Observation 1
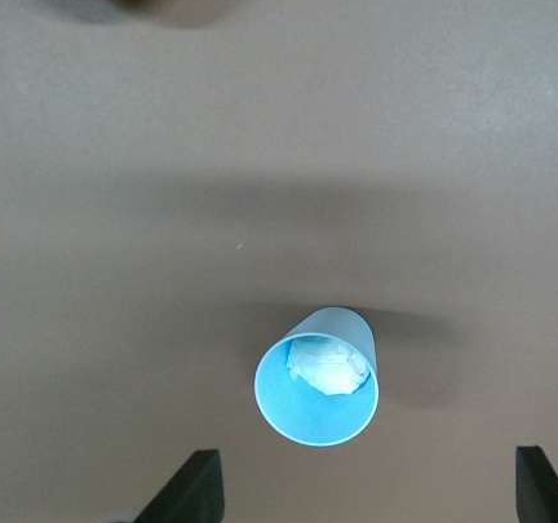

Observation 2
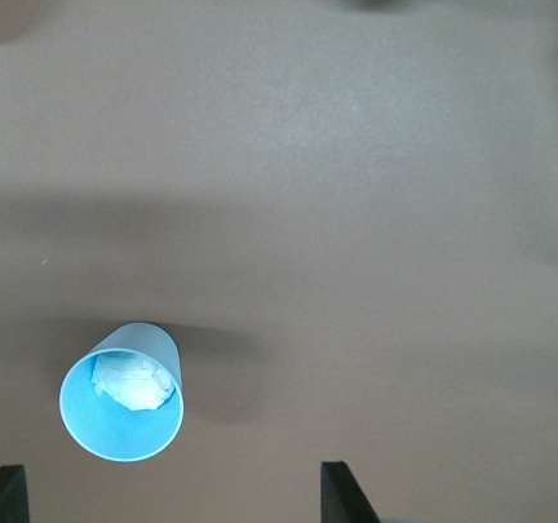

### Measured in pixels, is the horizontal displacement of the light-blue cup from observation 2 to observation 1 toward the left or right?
right

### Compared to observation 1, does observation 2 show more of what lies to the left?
no

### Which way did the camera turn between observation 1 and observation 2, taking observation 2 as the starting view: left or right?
left

